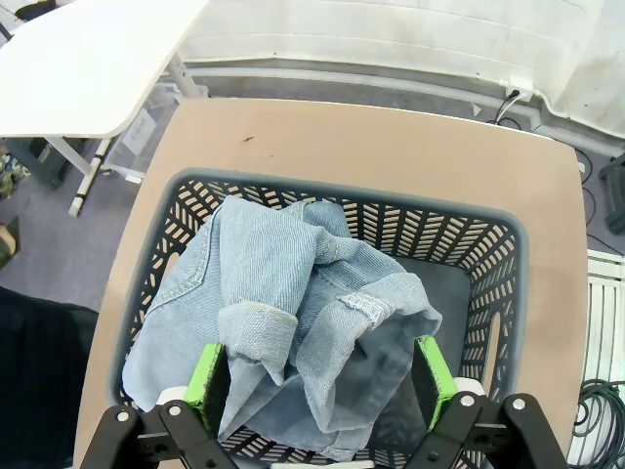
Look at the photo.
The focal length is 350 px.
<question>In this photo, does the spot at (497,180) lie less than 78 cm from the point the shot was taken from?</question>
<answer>Yes</answer>
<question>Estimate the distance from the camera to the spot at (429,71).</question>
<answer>Roughly 146 cm.</answer>
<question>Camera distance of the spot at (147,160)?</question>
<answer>159 cm or so.</answer>
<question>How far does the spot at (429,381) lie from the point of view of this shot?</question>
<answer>Depth: 11 cm.</answer>
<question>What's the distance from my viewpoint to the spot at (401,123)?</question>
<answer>Looks like 43 cm.</answer>
